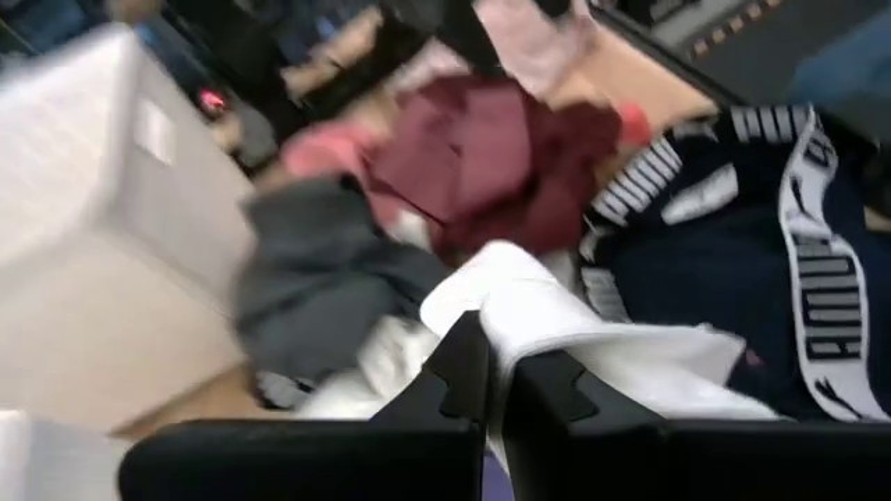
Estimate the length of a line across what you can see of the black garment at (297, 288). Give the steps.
Real size ≈ 13.2 cm
Edges: (239, 333), (378, 227)
Size in the image = √((378 − 239)² + (333 − 227)²) = 175 px
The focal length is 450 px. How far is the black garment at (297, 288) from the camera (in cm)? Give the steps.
Depth = focal length × real size ÷ size in the image = 450 × 13.2 ÷ 175 = 33.9 cm
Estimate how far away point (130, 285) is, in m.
0.316
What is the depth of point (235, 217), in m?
0.471
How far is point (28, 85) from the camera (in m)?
0.443
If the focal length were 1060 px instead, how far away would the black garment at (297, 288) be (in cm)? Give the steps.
Depth = focal length × real size ÷ size in the image = 1060 × 13.2 ÷ 175 = 80.0 cm
